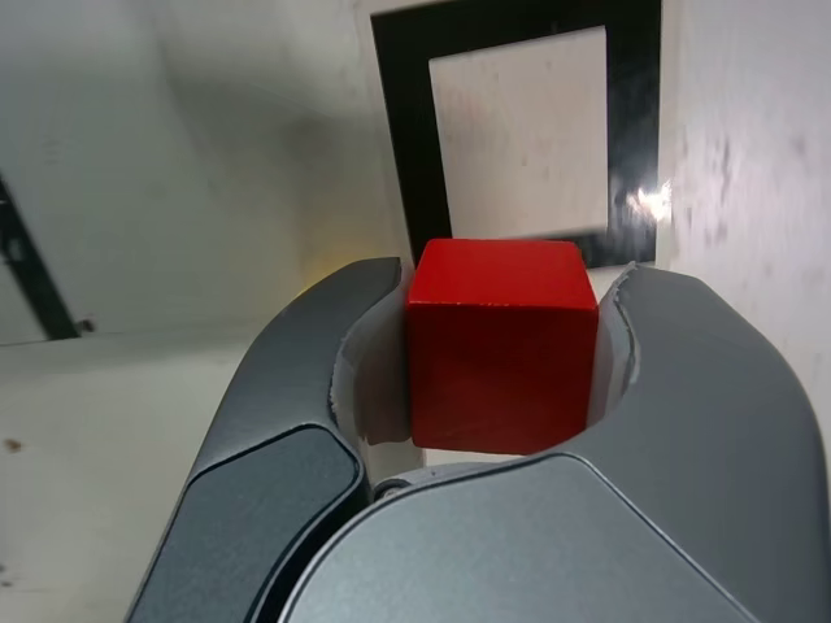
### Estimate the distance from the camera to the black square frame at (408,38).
Approx. 17.8 centimeters.

